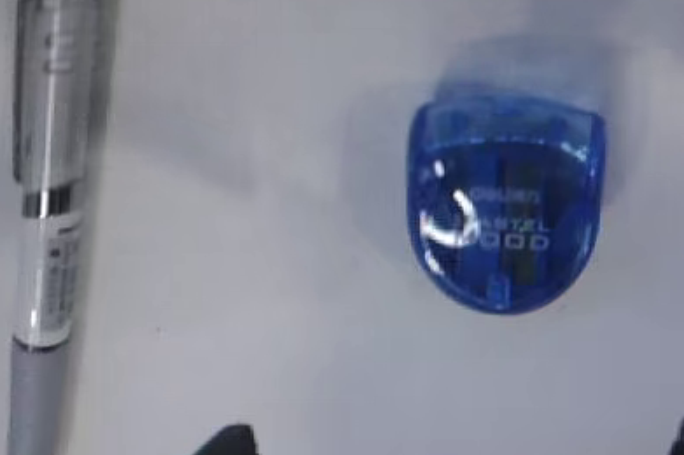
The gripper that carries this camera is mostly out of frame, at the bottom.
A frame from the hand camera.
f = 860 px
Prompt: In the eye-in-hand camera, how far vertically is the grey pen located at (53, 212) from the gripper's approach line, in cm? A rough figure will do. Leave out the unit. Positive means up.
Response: 1

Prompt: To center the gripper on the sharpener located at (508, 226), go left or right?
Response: right

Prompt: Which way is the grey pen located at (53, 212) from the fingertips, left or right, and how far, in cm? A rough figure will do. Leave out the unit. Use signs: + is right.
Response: -8

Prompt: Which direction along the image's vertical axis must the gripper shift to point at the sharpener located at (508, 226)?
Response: up

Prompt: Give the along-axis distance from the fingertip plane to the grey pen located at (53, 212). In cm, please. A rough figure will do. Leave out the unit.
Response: 7

